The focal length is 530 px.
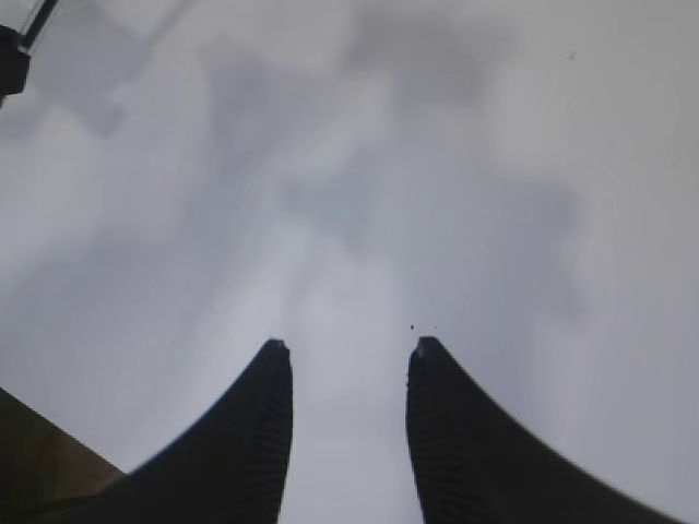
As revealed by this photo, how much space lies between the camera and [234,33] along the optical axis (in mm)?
354

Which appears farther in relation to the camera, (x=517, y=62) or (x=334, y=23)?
(x=334, y=23)

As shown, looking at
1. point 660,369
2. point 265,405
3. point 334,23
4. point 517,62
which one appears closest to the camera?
point 265,405

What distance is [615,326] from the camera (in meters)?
0.281

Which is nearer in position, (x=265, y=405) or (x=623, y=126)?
(x=265, y=405)

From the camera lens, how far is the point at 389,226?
0.314 metres

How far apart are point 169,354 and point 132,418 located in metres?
0.045

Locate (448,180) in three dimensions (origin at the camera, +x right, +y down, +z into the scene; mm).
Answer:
(56, -35, 311)

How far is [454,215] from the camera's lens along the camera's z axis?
307 millimetres

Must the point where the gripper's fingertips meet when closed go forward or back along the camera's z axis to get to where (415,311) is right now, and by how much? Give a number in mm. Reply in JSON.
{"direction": "forward", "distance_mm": 183}

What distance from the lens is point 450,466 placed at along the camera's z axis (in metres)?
0.081

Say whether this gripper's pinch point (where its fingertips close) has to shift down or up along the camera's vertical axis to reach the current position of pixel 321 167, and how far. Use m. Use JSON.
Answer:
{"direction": "up", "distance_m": 0.070}

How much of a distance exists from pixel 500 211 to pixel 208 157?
18.5 cm

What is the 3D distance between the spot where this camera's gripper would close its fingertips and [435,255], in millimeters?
192

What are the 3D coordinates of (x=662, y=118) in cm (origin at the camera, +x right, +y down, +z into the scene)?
(16.8, -6.6, 29.2)

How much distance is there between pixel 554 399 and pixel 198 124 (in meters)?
0.269

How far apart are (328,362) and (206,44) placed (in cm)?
22.2

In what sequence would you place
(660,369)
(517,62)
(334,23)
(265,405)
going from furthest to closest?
(334,23)
(517,62)
(660,369)
(265,405)

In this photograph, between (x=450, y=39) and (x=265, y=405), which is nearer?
(x=265, y=405)

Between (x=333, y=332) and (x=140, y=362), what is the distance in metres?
0.125

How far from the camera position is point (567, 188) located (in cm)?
29.7

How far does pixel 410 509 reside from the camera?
289 millimetres

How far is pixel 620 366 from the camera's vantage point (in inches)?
10.95

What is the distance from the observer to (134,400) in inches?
13.09

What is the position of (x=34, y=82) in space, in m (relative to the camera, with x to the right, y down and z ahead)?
(-0.225, -0.112, 0.382)

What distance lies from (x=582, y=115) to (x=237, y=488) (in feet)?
0.958

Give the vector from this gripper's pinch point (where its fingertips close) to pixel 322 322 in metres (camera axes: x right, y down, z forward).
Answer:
(-0.016, 0.023, 0.193)
